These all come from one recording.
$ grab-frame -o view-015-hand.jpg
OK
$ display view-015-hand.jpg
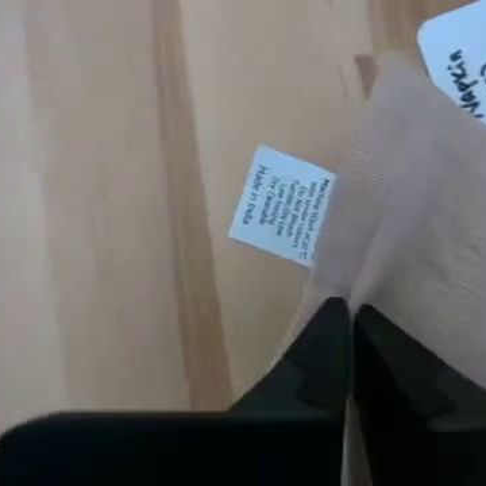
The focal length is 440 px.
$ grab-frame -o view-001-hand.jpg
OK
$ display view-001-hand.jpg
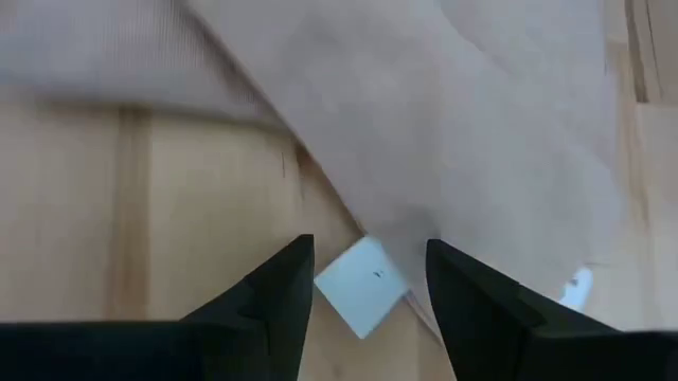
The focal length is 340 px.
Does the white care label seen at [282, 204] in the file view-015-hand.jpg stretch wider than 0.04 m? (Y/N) N.
